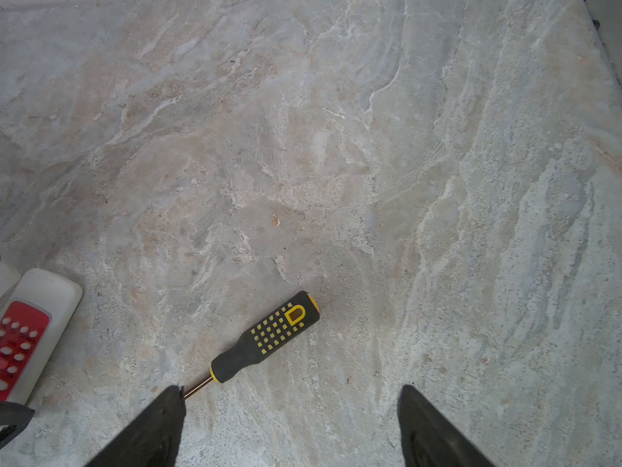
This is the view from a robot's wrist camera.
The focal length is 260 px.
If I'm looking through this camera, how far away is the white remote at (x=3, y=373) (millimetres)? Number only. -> 214
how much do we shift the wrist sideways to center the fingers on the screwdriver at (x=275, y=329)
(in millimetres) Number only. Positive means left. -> +5
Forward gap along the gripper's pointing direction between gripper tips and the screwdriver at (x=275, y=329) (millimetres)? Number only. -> 91
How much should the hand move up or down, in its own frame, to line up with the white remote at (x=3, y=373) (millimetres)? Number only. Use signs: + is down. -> +92
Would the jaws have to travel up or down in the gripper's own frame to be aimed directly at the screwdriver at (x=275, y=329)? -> down
